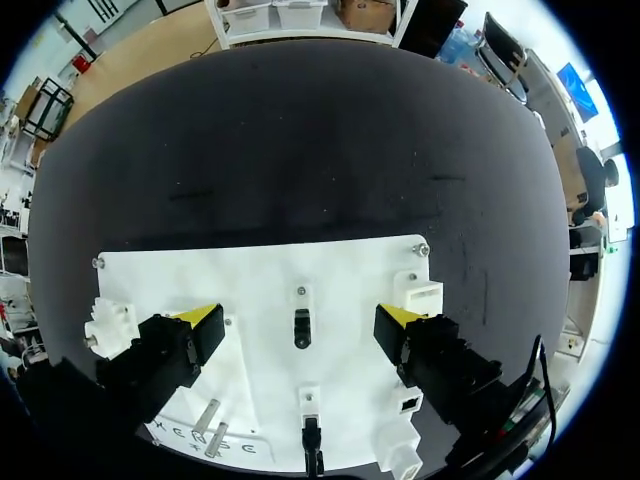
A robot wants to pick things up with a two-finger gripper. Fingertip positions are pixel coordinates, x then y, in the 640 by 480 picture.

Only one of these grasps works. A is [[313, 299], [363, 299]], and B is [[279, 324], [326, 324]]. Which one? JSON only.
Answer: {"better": "B", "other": "finger_hits_object"}

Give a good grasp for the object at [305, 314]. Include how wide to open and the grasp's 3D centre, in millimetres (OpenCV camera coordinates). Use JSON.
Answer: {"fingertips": [[277, 316], [328, 315]], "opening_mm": 31, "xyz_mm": [-3, 50, 121]}

